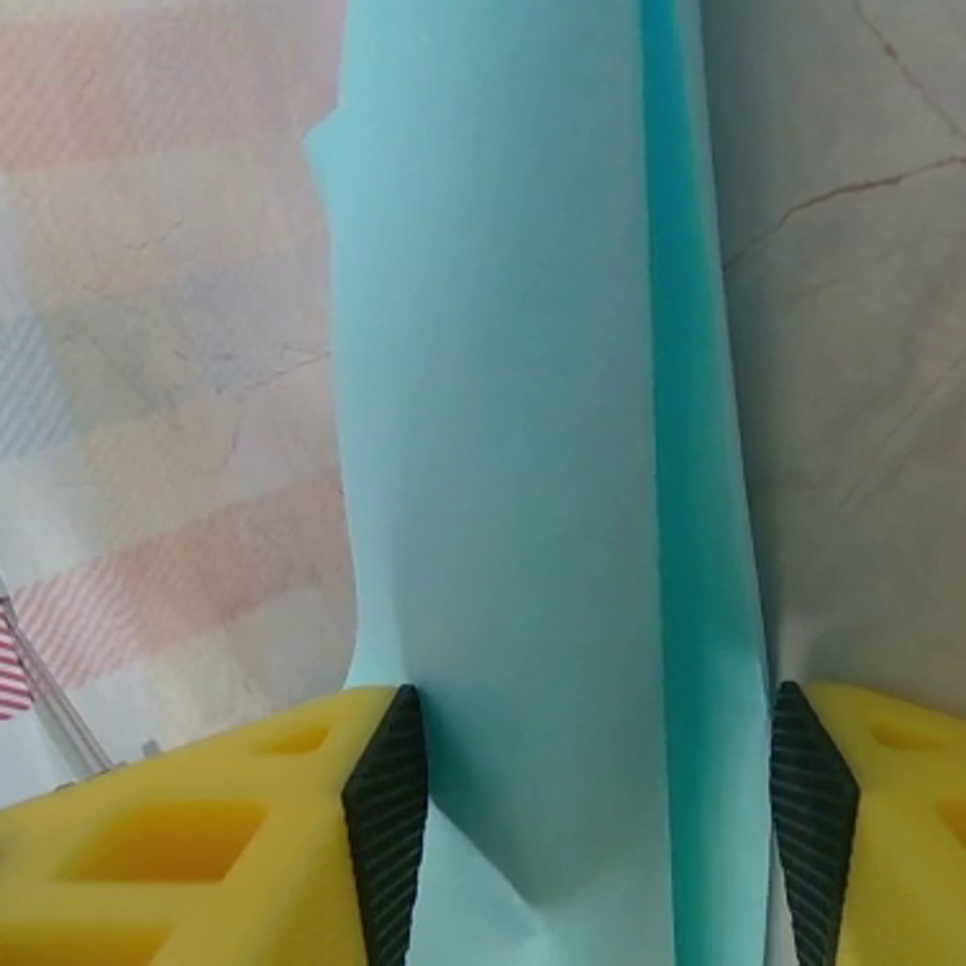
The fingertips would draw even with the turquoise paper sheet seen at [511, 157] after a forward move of 1.0 centimeters.
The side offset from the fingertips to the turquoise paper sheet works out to 0.7 centimeters to the left.
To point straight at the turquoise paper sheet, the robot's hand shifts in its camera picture up.
